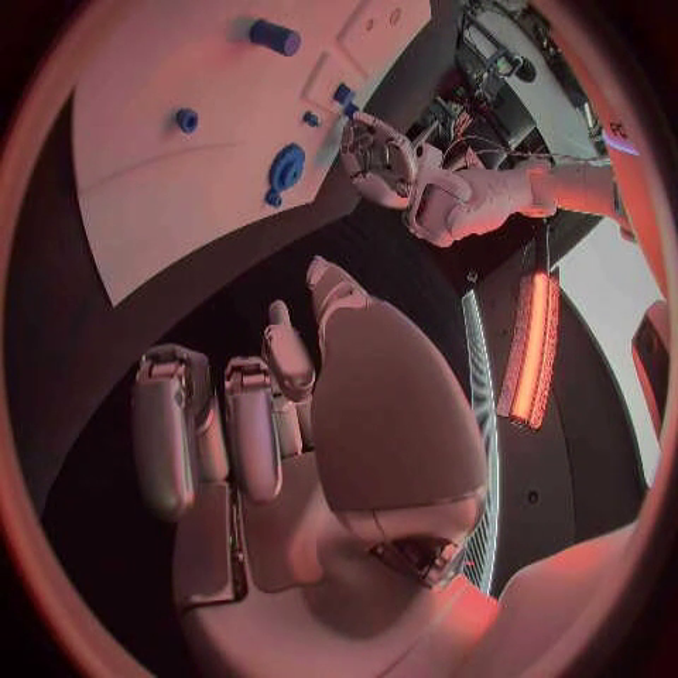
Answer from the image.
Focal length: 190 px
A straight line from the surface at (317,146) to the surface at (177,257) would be 25 cm long.
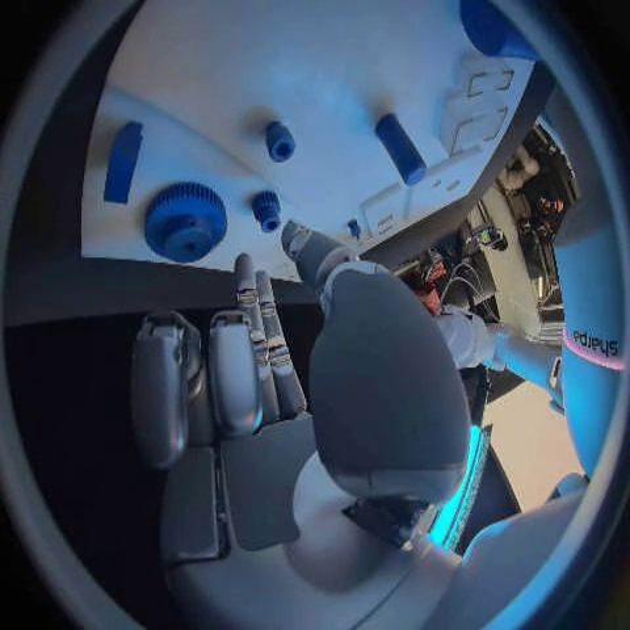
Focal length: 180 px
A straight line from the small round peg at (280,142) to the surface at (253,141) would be 2 cm long.
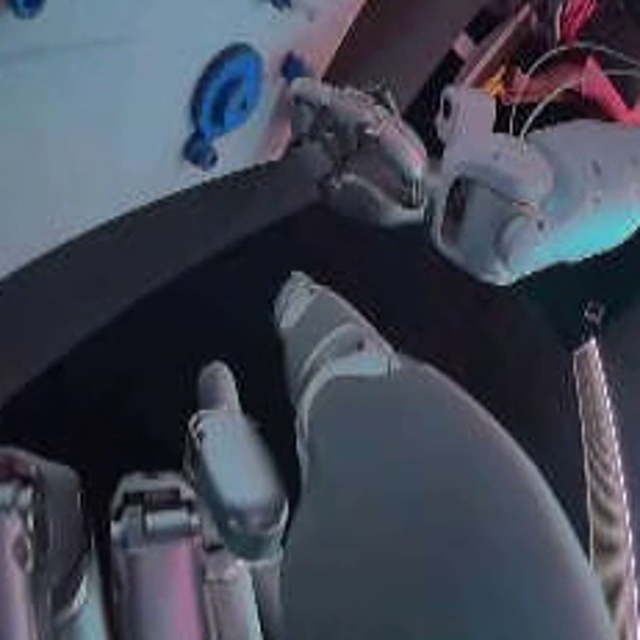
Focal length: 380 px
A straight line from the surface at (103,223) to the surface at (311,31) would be 21 cm long.
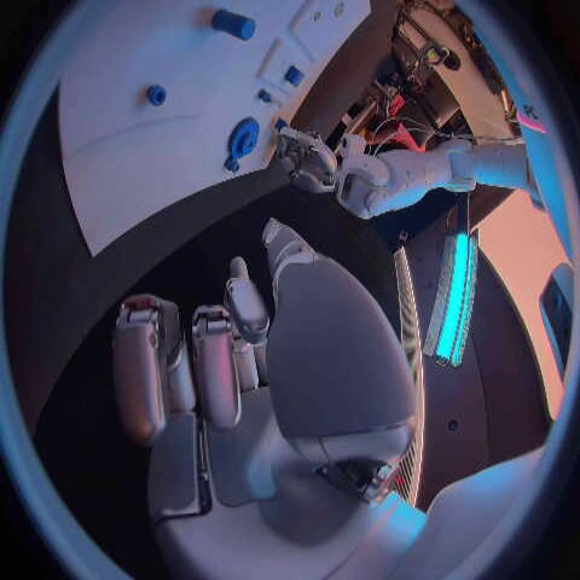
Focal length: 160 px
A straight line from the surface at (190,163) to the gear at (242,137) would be 9 cm long.
